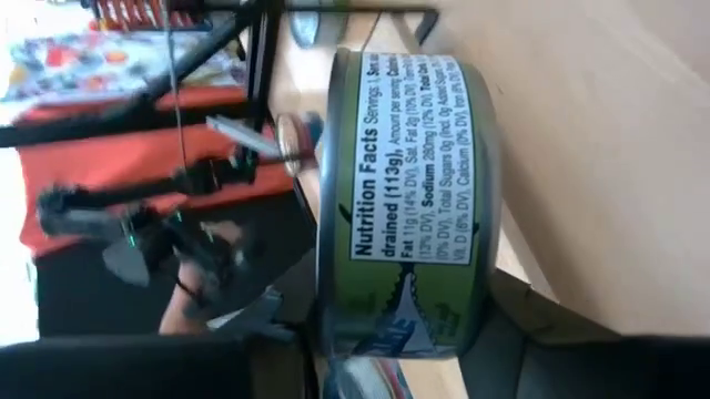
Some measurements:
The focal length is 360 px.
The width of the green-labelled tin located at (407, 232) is four centimetres.
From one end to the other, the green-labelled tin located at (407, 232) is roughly seven centimetres.
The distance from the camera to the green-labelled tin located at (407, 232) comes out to seven centimetres.
